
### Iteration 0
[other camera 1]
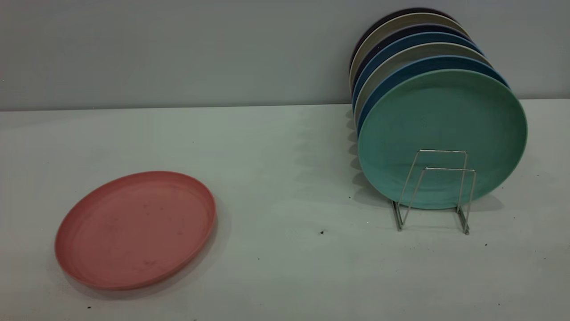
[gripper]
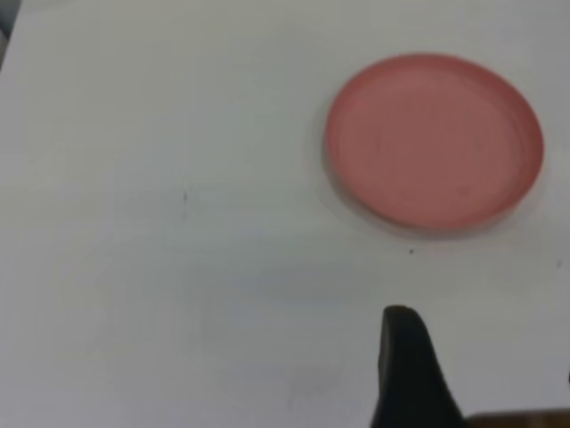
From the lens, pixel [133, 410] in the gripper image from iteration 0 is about 41.0 cm away.
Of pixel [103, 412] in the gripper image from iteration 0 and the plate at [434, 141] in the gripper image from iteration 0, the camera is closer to pixel [103, 412] in the gripper image from iteration 0.

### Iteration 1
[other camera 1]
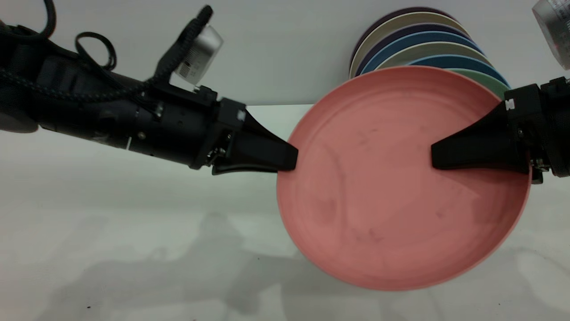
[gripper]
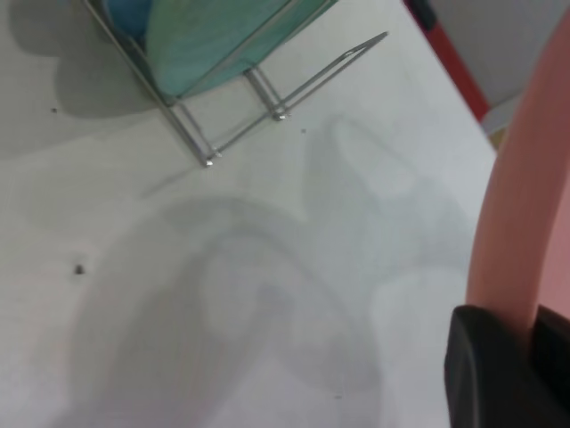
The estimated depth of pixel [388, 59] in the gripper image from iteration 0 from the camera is 54.6 cm.
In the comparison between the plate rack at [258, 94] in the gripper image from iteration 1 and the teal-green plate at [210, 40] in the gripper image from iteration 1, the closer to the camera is the teal-green plate.
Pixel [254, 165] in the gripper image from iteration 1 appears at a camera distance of 33.2 cm.
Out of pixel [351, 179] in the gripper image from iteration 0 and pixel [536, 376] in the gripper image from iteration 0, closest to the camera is pixel [536, 376] in the gripper image from iteration 0.
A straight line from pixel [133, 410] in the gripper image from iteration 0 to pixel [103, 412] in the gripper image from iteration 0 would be 2.3 cm long.
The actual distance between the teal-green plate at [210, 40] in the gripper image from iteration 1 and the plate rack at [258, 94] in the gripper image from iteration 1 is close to 12.0 cm.
